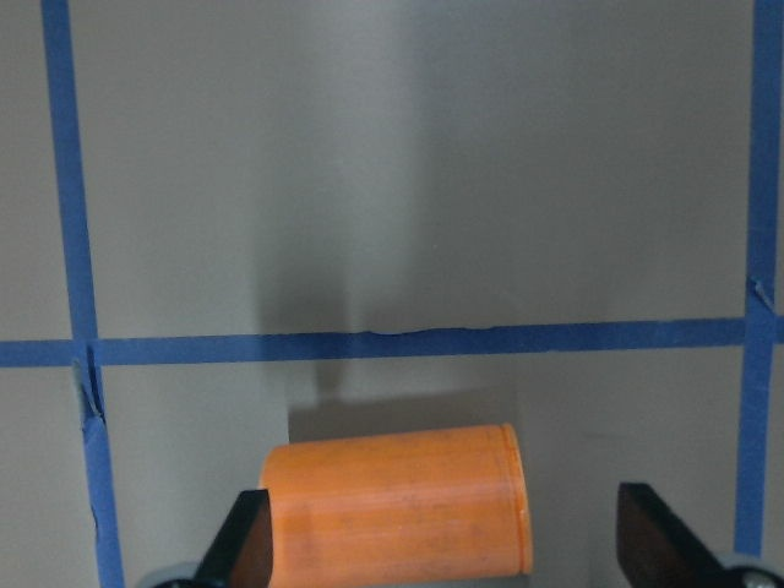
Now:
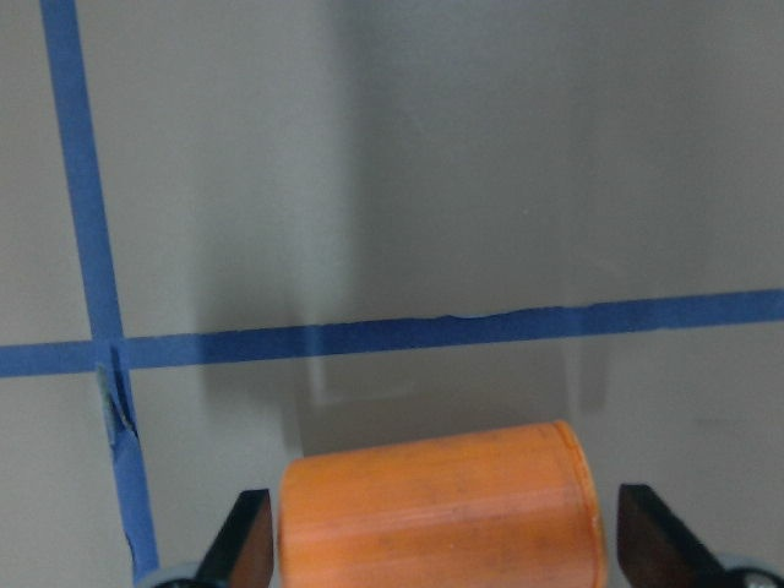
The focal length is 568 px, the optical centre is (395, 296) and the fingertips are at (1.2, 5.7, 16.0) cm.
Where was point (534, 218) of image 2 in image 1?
[443, 252]
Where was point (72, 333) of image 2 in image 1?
[56, 333]
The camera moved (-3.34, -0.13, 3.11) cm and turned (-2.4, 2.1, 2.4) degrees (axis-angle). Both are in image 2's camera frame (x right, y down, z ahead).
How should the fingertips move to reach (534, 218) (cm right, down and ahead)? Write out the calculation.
Match in image 1: (443, 252)
Lens distortion: small
Corrected for the turn = (443, 252) rotated by (2.4, -2.1, -2.4) degrees = (420, 227)
Disparity in x = 420 - 534 = -114 px
Pixels from centre = 420 - 395 = 25 px
Depth = (focal length × move right - pixels from centre × move ahead) / disparity = (568 × (-3.34) - 25 × 3.11) / (-114) = (-1897.12 - 77.75) / (-114) = -1974.87 / (-114) = 17.3 cm
Right of the camera = (x - centre x) × depth / focal length = (534 - 395) × 17.3 / 568 = 4.2 cm
Down from the camera = (y - centre y) × depth / focal length = (218 - 296) × 17.3 / 568 = -2.4 cm
Offset = (right, down, depth) - fingertips = (4.2, -2.4, 17.3) - (1.2, 5.7, 16.0) = (3.0, -8.1, 1.3) cm
If I closed now, would that point be between the fingertips? no
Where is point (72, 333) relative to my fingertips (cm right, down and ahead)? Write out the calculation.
Match in image 1: (56, 333)
Lens distortion: small
Corrected for the turn = (56, 333) rotated by (2.4, -2.1, -2.4) degrees = (29, 325)
Disparity in x = 29 - 72 = -43 px
Pixels from centre = 29 - 395 = -366 px
Depth = (focal length × move right - pixels from centre × move ahead) / disparity = (568 × (-3.34) - (-366) × 3.11) / (-43) = (-1897.12 - (-1138.26)) / (-43) = -758.86 / (-43) = 17.6 cm
Right of the camera = (x - centre x) × depth / focal length = (72 - 395) × 17.6 / 568 = -10.0 cm
Down from the camera = (y - centre y) × depth / focal length = (333 - 296) × 17.6 / 568 = 1.1 cm
Offset = (right, down, depth) - fingertips = (-10.0, 1.1, 17.6) - (1.2, 5.7, 16.0) = (-11.2, -4.6, 1.6) cm
If I closed now, would that point be between the fingertips? no
